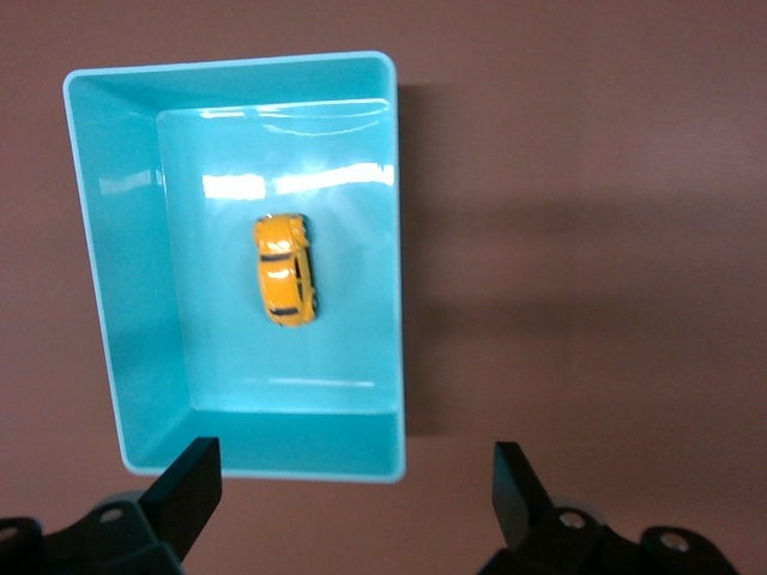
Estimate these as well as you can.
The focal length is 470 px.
[request] Am I, at my fingertips, closer than 0.2 meters to the yellow beetle car near 289,296? (Y/N)
[reply] N
